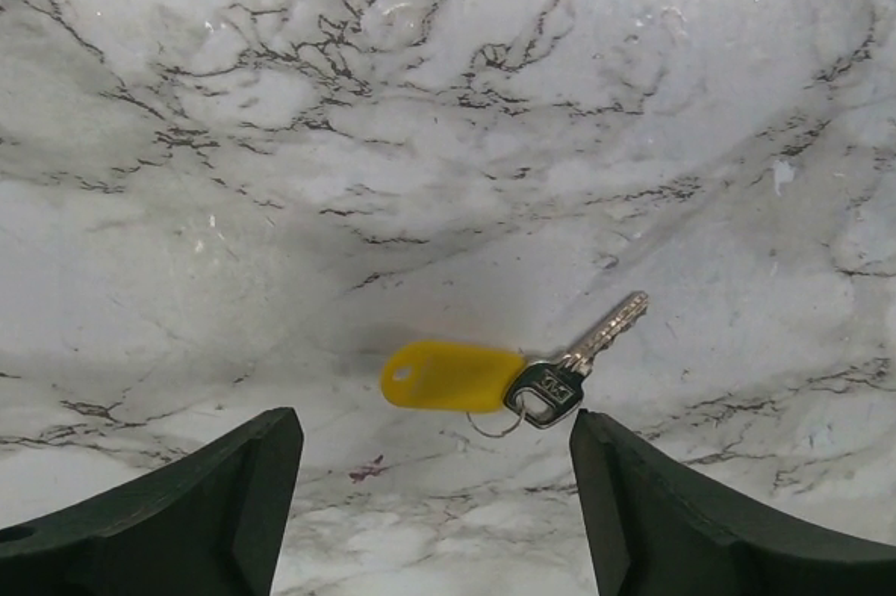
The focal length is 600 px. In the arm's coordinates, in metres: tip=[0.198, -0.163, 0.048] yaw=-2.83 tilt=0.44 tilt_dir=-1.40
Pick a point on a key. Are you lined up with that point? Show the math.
Key: pixel (575, 369)
Where the gripper would land: (432, 368)
Error right in the image ~ 0.044 m
Error up in the image ~ -0.003 m
Image right, in the arm's axes = (cos(yaw), sin(yaw)) = (cos(-2.83), sin(-2.83)) = (-0.952, -0.307)
Image up, in the arm's axes = (-sin(yaw), cos(yaw)) = (0.307, -0.952)
Move = error right * image right + error up * image up = 0.044 * (-0.952, -0.307) + (-0.003) * (0.307, -0.952) = (-0.043, -0.011) m
New position = tip + move = (0.198, -0.163) + (-0.043, -0.011) = (0.155, -0.174) m
Length of the move = sqrt((-0.043)**2 + (-0.011)**2) = 0.044 m
Lined up (within 0.02 m)? 0.044 >= 0.02, so no
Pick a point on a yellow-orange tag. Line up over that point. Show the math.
Yellow-orange tag: pixel (448, 377)
Where the gripper would land: (432, 368)
Error right in the image ~ 0.004 m
Error up in the image ~ -0.002 m
Image right, in the arm's axes = (cos(yaw), sin(yaw)) = (cos(-2.83), sin(-2.83)) = (-0.952, -0.307)
Image up, in the arm's axes = (-sin(yaw), cos(yaw)) = (0.307, -0.952)
Move = error right * image right + error up * image up = 0.004 * (-0.952, -0.307) + (-0.002) * (0.307, -0.952) = (-0.004, 0.001) m
New position = tip + move = (0.198, -0.163) + (-0.004, 0.001) = (0.194, -0.162) m
Length of the move = sqrt((-0.004)**2 + 0.001**2) = 0.004 m
Lined up before the move (within 0.02 m)? 0.004 < 0.02, so yes
